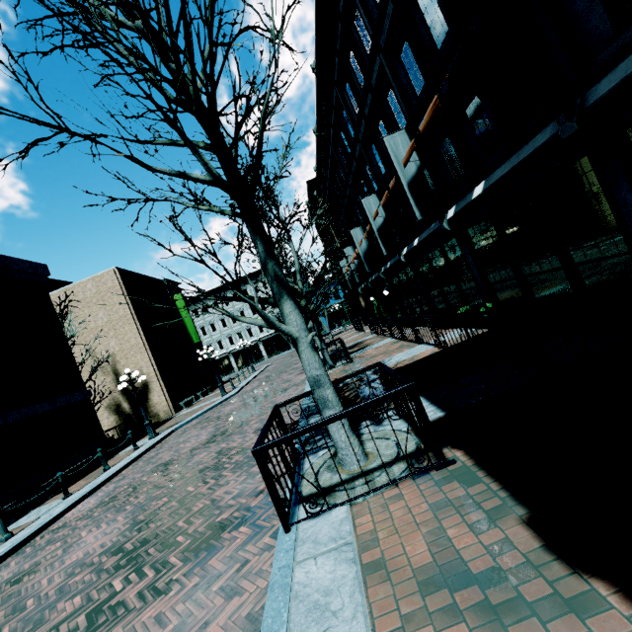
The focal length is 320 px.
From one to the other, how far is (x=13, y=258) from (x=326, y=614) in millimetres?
19467

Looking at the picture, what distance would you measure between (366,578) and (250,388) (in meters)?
18.9

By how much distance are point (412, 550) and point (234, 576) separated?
6.90ft

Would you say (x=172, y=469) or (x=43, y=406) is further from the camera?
(x=43, y=406)

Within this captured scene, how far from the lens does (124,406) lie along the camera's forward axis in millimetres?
23172

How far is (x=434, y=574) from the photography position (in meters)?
2.43

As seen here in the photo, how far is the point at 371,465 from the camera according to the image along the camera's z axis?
4.33 meters

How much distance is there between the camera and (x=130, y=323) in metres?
23.3

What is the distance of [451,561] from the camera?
2479 mm

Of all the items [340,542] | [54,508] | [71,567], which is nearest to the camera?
[340,542]

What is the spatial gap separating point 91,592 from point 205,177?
600cm

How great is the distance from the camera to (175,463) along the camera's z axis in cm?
950

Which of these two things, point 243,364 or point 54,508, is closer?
point 54,508

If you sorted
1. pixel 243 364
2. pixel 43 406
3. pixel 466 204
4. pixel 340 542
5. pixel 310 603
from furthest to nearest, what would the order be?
pixel 243 364 → pixel 43 406 → pixel 466 204 → pixel 340 542 → pixel 310 603

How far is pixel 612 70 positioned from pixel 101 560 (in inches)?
422

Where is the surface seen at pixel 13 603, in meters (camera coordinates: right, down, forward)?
(-4.80, 4.57, 5.01)

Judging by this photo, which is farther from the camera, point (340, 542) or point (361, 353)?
point (361, 353)

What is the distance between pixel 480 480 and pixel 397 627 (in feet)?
5.31

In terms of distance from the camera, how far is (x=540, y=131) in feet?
20.0

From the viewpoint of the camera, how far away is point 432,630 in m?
2.04

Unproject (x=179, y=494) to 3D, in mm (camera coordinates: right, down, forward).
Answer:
(-2938, 3829, 6789)

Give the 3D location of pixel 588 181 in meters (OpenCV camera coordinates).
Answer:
(4.80, -2.38, 5.57)

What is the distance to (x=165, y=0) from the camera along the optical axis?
3209 millimetres
